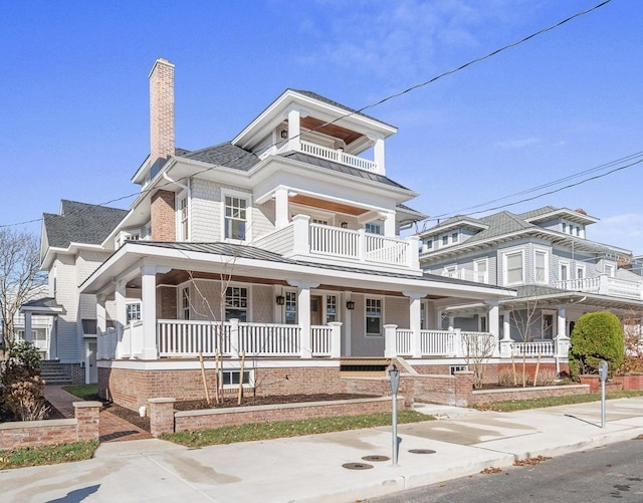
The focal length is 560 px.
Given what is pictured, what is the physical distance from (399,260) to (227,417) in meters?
10.4

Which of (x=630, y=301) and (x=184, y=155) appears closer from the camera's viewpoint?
(x=184, y=155)

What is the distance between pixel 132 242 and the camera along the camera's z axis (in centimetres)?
1330

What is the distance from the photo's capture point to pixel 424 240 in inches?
1501

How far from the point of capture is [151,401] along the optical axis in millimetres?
10633

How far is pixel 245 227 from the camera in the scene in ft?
63.2

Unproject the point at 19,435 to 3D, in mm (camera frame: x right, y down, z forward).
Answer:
(-4869, 2965, 9023)

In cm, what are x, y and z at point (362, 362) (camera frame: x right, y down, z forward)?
(133, 363, 1823)

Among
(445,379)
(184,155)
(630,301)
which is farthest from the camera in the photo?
(630,301)

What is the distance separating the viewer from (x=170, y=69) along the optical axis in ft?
64.6

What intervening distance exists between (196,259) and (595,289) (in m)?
25.1

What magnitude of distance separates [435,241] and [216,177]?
21985mm

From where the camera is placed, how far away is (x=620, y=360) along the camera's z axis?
2155 cm

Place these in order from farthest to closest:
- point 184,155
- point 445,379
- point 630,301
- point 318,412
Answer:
point 630,301, point 184,155, point 445,379, point 318,412

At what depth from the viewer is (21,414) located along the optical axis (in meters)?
10.7

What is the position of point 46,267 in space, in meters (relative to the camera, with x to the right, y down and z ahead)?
(-15.72, 0.92, 32.00)

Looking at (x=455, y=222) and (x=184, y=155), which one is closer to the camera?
(x=184, y=155)

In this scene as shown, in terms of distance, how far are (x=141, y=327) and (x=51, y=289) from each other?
18912 mm

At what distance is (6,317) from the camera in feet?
98.3

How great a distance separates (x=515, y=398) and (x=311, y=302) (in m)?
7.54

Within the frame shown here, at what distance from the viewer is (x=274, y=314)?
18500 mm

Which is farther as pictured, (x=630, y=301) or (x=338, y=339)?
(x=630, y=301)

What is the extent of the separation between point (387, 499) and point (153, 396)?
7.75 meters
